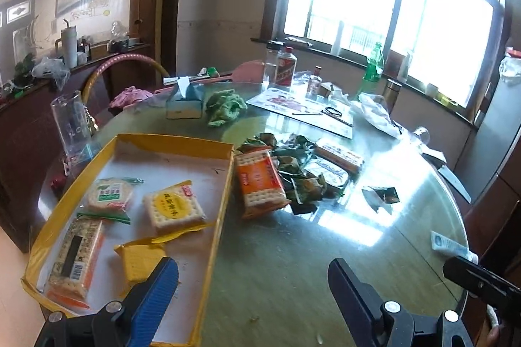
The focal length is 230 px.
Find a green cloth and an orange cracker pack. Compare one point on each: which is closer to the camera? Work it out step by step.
Green cloth: at (224, 106), depth ≈ 50.4 cm
Orange cracker pack: at (261, 184), depth ≈ 33.2 cm
Compare the depths: 33.2 < 50.4
Closer to the camera: orange cracker pack
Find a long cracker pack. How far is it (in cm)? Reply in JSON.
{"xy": [74, 259], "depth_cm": 20.3}
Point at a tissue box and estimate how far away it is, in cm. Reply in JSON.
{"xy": [184, 98], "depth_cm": 47.9}
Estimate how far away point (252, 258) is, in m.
0.311
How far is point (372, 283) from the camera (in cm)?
29.8
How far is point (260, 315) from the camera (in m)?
0.254
